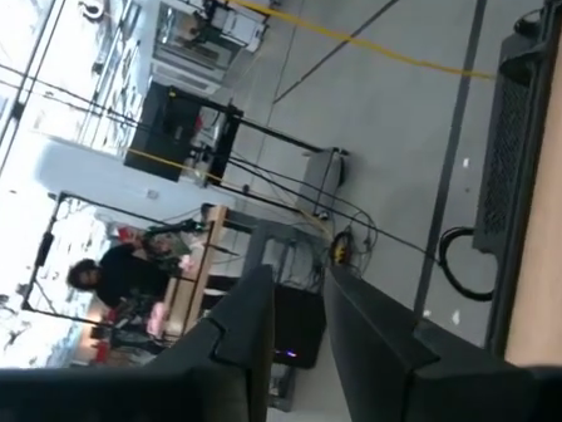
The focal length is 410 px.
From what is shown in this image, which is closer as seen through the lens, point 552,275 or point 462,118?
point 552,275

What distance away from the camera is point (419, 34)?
272.6cm

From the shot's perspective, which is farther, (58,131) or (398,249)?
(58,131)

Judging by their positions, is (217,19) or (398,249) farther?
(217,19)

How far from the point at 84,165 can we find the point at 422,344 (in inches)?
137.18

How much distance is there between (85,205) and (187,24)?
129.89 inches

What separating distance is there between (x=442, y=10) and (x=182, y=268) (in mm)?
2392

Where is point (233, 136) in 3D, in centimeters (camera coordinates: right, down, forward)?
(-32.7, -51.1, 278.5)

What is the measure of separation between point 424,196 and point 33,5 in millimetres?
3286

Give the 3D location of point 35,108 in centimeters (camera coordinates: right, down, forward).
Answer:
(-199.5, -83.1, 320.0)

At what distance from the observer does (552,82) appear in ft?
2.030

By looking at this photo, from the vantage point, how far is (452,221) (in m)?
1.932

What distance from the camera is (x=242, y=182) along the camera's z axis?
3320 millimetres

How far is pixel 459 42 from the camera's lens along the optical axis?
91.01 inches

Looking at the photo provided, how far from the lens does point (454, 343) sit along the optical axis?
66 mm

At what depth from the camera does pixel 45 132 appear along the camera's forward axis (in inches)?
125.13

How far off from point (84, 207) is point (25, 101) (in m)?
0.938

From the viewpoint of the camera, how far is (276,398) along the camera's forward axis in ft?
9.142

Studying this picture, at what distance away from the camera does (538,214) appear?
22.56 inches

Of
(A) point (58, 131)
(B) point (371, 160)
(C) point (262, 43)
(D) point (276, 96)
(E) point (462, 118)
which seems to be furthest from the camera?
(C) point (262, 43)

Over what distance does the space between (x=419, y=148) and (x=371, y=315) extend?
7.893 feet

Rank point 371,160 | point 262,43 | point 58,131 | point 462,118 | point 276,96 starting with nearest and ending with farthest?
point 462,118 < point 371,160 < point 58,131 < point 276,96 < point 262,43

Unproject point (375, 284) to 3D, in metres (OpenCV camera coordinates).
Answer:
(0.530, 0.415, 2.307)
